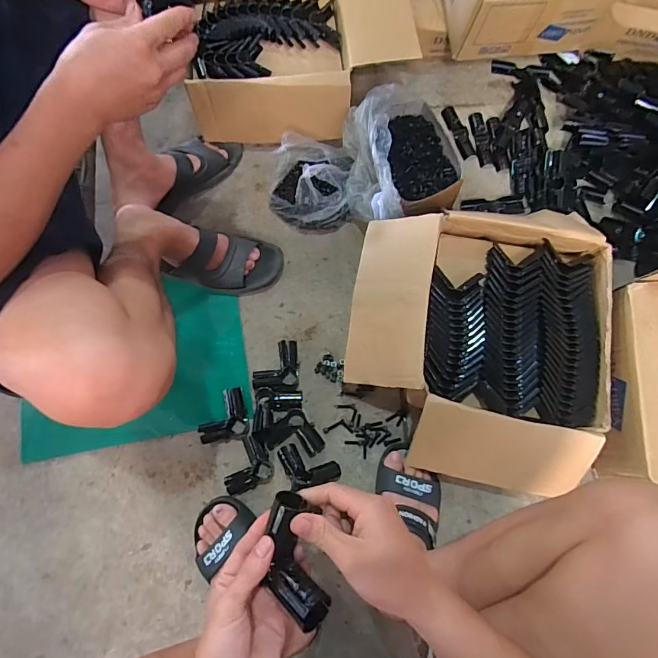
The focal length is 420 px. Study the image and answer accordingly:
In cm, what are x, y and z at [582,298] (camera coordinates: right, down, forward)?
(42.0, -5.1, 70.5)

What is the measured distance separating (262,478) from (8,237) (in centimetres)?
50.3

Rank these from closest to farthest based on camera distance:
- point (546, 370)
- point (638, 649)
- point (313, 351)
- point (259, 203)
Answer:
point (638, 649), point (546, 370), point (313, 351), point (259, 203)

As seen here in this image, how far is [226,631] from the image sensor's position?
1.136 feet

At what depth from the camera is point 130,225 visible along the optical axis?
2.261 ft

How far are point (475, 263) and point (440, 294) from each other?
0.103m

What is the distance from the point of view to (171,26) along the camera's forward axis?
1.458 ft

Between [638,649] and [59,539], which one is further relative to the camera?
[59,539]

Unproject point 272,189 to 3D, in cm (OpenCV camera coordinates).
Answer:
(-11.3, -28.2, 85.7)

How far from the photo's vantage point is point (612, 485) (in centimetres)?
39.7

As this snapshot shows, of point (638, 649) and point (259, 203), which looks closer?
point (638, 649)

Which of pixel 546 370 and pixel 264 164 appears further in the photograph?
pixel 264 164

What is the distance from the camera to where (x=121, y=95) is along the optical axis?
1.395 ft

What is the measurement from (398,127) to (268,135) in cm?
25.8

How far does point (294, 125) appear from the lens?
833 millimetres

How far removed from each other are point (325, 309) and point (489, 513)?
1.488ft

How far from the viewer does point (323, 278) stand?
823mm

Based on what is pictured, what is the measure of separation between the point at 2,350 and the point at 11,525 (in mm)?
481

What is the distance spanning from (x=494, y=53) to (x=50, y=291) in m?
0.879

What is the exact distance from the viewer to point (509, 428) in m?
0.617

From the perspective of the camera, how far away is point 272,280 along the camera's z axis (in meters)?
0.813

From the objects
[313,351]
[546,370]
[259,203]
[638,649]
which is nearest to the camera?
[638,649]

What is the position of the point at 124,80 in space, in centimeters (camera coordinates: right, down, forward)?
(-20.0, -24.3, 41.5)
